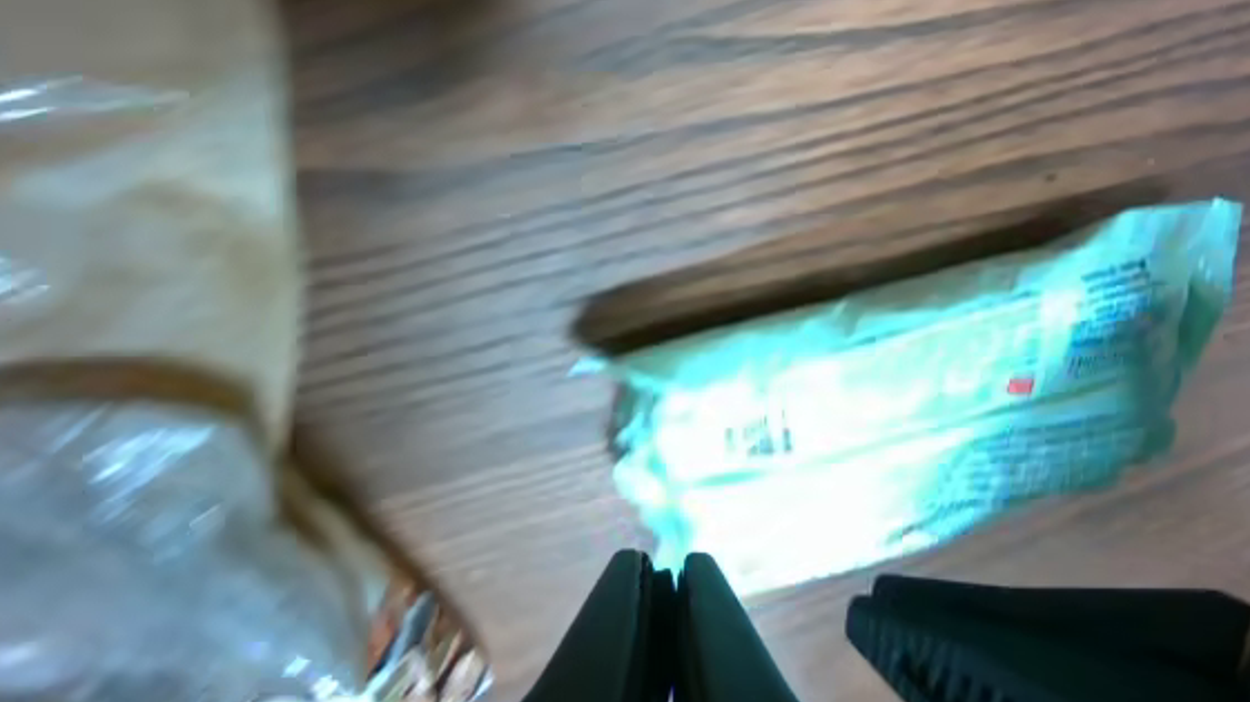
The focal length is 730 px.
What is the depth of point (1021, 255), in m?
0.14
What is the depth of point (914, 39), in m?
0.12
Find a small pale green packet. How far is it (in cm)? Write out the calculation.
Position in the image: (843, 426)
Opposite edges: (624, 494), (1214, 326)
Apparent span = √((1214 - 624)² + (494 - 326)²) = 613 px
Physical span ≈ 12.9 cm
Depth = focal length · physical span / apparent span = 730 · 12.9 / 613 = 15.4 cm
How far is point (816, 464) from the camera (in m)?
0.15
